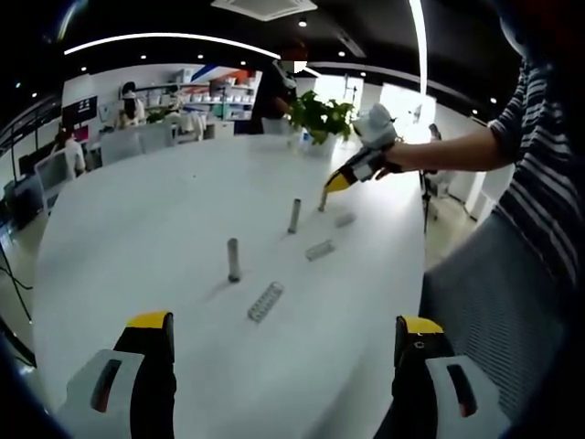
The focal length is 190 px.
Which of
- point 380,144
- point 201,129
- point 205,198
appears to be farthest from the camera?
point 201,129

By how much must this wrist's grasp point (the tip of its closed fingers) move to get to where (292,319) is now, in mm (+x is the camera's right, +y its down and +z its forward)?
(0, 39, 72)

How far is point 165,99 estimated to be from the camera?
3.152 meters

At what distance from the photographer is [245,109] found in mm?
4235

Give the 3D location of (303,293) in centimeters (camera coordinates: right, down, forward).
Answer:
(1.7, 7.9, 22.1)

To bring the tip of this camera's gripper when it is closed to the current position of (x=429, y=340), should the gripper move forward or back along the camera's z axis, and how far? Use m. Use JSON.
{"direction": "back", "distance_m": 0.051}

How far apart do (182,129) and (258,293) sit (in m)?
2.785

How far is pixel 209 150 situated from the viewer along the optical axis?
792 mm

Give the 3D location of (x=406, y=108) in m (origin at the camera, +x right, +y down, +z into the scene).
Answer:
(2.925, -2.971, 3.523)

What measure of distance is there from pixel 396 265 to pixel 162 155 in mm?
951

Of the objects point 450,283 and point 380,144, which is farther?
point 380,144

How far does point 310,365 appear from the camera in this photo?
0.146 metres

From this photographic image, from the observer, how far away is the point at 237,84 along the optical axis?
4.063 meters

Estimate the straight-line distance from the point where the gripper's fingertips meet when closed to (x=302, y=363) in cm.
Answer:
7.5

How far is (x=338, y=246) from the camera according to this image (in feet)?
1.002

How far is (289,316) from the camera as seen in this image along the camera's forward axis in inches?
7.52

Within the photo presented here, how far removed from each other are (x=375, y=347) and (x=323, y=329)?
2.45 inches

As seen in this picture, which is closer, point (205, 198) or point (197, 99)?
point (205, 198)

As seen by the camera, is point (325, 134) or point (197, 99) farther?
point (197, 99)

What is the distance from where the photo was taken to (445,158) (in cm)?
25.9

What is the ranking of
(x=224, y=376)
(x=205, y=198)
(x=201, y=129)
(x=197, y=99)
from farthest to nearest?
(x=197, y=99)
(x=201, y=129)
(x=205, y=198)
(x=224, y=376)

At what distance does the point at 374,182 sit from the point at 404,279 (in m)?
0.488

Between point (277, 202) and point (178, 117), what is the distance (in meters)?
2.723

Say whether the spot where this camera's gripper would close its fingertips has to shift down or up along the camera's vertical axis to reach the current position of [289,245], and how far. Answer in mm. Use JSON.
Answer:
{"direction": "up", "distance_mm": 30}

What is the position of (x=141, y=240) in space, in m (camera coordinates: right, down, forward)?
(-0.241, 0.023, 0.247)

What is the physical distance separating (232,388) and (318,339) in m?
0.097

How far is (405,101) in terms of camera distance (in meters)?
3.463
